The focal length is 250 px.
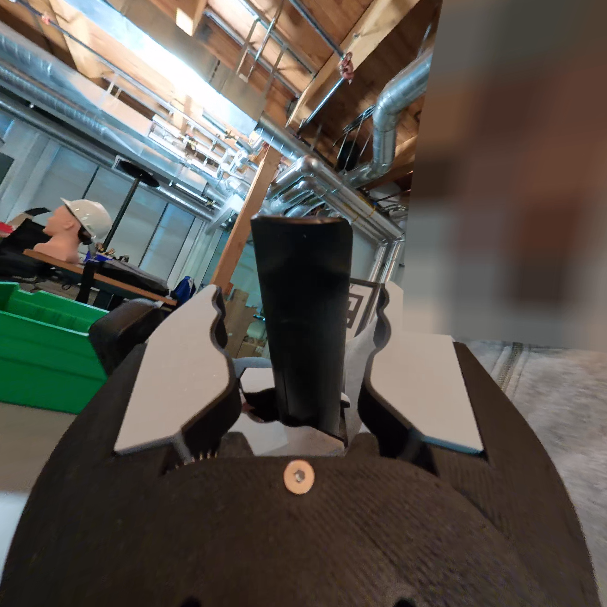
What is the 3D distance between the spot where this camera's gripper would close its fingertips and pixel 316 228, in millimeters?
51

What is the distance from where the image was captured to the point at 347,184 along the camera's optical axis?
2750mm

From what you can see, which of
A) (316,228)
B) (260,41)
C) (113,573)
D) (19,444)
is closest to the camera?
(113,573)

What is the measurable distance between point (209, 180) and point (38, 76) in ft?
7.654

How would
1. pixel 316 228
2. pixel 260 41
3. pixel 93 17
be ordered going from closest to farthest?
pixel 316 228 < pixel 93 17 < pixel 260 41

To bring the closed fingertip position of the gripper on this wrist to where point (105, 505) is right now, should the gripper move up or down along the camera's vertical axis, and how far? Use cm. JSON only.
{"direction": "down", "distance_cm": 4.9}

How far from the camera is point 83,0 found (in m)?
1.871

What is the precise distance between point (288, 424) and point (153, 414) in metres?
0.118

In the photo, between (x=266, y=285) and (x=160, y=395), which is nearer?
(x=160, y=395)

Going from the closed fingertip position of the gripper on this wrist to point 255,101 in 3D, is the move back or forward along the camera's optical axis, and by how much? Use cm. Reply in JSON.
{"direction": "forward", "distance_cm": 227.3}

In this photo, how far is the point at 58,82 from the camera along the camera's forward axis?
3422 millimetres

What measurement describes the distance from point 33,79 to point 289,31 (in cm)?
398.2

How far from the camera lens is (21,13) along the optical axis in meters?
3.280

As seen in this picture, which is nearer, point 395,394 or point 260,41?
point 395,394

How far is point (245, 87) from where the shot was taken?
2361mm

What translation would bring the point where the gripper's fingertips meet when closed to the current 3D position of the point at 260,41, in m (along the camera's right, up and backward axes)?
(-0.433, 2.610, -2.403)

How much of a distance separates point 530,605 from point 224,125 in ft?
11.306

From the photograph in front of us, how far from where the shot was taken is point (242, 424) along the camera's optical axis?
17.3 cm

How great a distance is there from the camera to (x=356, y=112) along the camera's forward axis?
9.507 feet

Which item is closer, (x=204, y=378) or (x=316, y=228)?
(x=204, y=378)

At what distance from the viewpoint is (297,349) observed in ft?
0.429

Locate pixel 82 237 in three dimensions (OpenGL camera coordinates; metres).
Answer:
(-1.285, 0.384, -1.484)

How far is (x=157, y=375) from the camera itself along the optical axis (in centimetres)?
7.6

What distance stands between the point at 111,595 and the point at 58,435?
14.02 inches

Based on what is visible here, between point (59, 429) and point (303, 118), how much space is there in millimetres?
3335

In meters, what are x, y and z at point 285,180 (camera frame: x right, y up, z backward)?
(-0.205, 1.409, -2.921)

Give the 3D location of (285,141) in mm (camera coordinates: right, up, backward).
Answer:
(-190, 1693, -2660)
